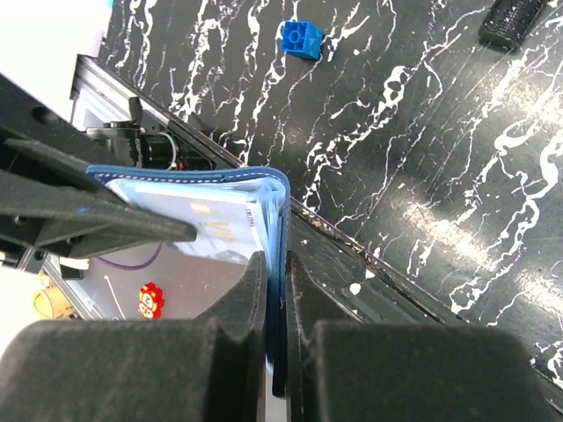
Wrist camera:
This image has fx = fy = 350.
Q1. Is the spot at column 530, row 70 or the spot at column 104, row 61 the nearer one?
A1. The spot at column 530, row 70 is closer.

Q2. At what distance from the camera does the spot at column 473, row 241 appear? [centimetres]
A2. Maybe 36.4cm.

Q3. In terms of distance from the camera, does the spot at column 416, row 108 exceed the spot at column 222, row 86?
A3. no

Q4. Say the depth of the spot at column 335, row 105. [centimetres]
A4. Approximately 42.3cm.

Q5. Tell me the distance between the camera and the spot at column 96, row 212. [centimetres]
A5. Around 15.2cm.

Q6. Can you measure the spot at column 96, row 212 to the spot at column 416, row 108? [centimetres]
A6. Roughly 33.9cm in a straight line.

